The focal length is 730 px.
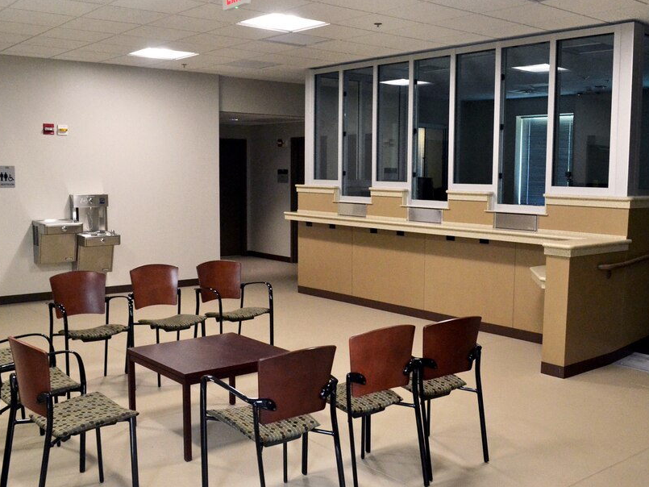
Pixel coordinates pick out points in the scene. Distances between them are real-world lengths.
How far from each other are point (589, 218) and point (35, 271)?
6105 millimetres

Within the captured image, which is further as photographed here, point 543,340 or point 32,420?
point 543,340

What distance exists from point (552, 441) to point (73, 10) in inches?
188

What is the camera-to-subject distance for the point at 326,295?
906 centimetres

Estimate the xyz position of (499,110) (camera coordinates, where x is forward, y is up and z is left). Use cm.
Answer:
(691, 126, -166)

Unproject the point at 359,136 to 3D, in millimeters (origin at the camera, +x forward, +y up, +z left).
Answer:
(8603, 1254, -409)

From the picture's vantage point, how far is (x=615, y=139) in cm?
607

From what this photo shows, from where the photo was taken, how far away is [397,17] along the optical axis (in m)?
5.99

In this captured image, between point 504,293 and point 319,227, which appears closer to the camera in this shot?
point 504,293

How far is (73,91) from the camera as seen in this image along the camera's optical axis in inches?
343

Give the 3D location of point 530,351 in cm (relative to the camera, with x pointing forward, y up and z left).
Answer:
(632, -95, -181)

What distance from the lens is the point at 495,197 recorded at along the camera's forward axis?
7.05m

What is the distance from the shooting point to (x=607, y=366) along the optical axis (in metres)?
5.87

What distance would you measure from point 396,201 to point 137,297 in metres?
3.40

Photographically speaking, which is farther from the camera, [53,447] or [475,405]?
[475,405]

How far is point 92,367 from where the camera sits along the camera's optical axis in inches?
229

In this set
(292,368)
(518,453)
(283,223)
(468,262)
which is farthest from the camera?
(283,223)

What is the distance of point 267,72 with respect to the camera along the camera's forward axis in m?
9.31

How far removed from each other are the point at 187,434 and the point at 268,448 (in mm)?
473

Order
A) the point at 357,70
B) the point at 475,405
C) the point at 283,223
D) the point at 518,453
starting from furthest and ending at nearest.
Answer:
1. the point at 283,223
2. the point at 357,70
3. the point at 475,405
4. the point at 518,453

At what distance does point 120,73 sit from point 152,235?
2012 millimetres

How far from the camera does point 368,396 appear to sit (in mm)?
3685

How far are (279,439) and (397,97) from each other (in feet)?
18.6
